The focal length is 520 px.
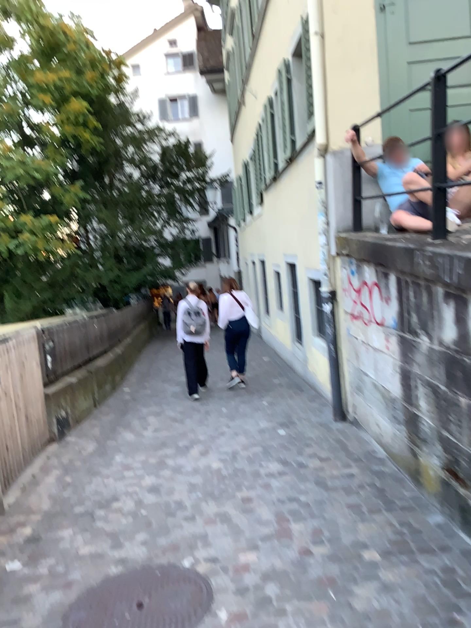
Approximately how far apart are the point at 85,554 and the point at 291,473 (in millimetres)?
1636

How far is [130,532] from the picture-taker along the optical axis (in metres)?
3.36

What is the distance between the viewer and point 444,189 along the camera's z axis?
3037mm

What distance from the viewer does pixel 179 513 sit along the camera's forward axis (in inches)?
140

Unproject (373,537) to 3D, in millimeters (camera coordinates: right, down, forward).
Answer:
(779, 1295, 2936)

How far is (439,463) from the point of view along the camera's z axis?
306 cm

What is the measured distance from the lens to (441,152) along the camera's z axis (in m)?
3.07

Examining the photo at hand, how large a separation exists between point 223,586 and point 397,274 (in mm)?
2153

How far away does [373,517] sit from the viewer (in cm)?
316

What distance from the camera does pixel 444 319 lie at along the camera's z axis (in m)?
2.85

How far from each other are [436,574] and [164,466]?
2.58 meters

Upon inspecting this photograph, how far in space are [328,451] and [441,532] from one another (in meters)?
1.59

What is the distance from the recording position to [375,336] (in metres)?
4.13

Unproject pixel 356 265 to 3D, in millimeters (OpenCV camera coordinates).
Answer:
(1047, -364, 4508)

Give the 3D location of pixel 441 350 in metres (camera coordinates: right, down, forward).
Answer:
(1.16, 0.24, 2.92)

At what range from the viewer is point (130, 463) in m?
4.72

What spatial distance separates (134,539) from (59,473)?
1.68m
